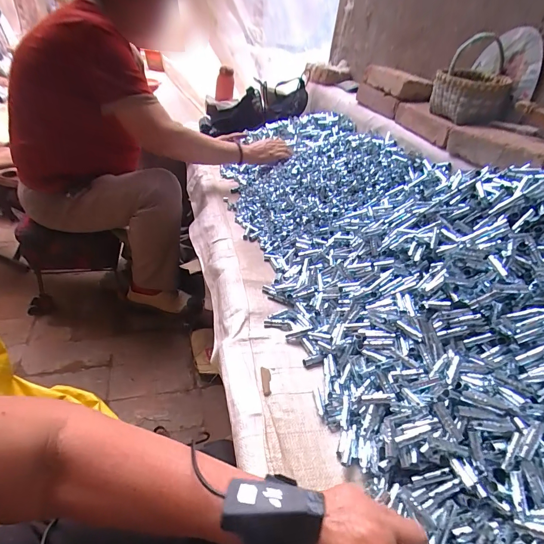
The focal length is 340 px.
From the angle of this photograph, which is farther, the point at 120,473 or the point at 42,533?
the point at 42,533

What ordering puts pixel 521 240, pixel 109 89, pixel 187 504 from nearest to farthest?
1. pixel 187 504
2. pixel 521 240
3. pixel 109 89

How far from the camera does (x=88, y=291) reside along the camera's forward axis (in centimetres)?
122.0

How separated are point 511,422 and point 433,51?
42.53 inches

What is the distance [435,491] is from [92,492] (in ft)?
1.049

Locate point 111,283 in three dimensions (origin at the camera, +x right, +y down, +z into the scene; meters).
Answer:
(-0.565, 0.042, 1.213)

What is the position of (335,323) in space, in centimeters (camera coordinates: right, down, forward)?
(9.9, 7.9, 53.4)

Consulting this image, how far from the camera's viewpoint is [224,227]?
79.9 cm

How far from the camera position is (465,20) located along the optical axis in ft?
3.188

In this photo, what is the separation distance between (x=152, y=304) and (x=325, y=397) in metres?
0.807

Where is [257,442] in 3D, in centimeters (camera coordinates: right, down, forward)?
(-1.7, 19.4, 39.3)

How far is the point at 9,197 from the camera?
42.83 inches

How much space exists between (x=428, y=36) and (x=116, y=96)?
2.887 feet

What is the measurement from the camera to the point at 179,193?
2.845 ft

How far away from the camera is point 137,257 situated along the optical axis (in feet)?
3.331

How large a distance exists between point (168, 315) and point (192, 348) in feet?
0.454

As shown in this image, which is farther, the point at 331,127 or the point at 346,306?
the point at 331,127

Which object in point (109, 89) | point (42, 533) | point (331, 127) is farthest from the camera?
point (331, 127)

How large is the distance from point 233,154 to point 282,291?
19.91 inches

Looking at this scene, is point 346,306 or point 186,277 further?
point 186,277

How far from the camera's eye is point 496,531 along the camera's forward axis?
0.305 m

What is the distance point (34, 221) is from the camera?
3.276 ft

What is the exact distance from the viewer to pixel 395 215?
650 mm
